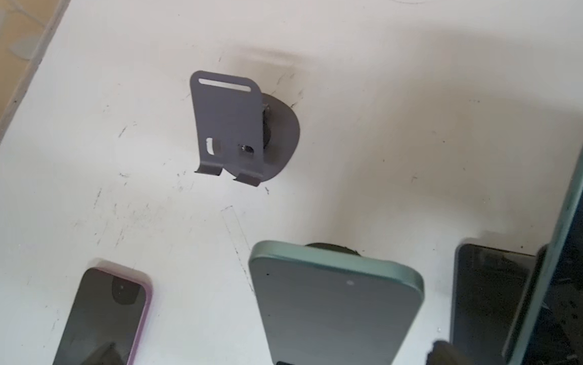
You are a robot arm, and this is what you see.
Operator: What's the depth to pixel (23, 272)?
Robot: About 33.1 cm from the camera.
Operator: Depth order question: does pixel (373, 340) come after pixel (401, 118) going away from the camera? True or false?
Robot: False
Operator: Which one is more in the foreground, pixel (351, 167) or pixel (544, 274)?
Robot: That's pixel (544, 274).
Operator: What's the distance from my viewpoint to pixel (526, 4)?
Robot: Around 32.1 cm.
Operator: Estimate, in the real 3D scene, the distance from pixel (526, 4) to pixel (351, 167).
Robot: Somewhere around 21.8 cm.
